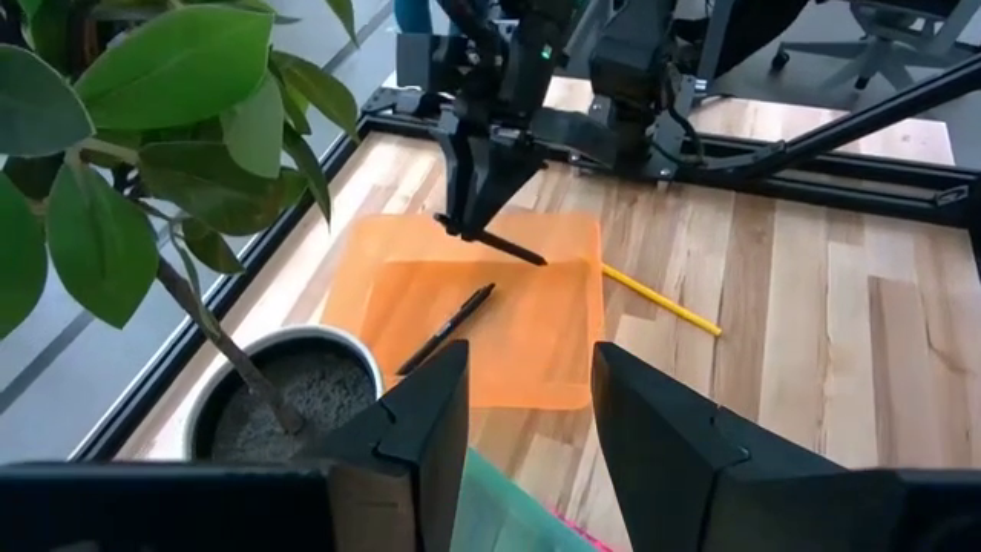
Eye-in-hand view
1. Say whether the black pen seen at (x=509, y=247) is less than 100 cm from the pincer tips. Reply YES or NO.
YES
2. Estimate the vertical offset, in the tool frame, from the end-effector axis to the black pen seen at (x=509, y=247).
down by 8.6 cm
